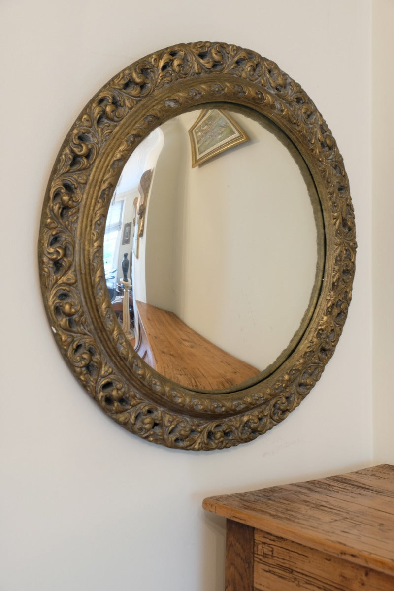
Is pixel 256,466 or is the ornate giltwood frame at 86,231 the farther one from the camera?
Pixel 256,466
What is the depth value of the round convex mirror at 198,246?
1.2 m
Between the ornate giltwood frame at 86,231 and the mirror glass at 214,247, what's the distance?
0.2 m
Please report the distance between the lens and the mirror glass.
1.3 m
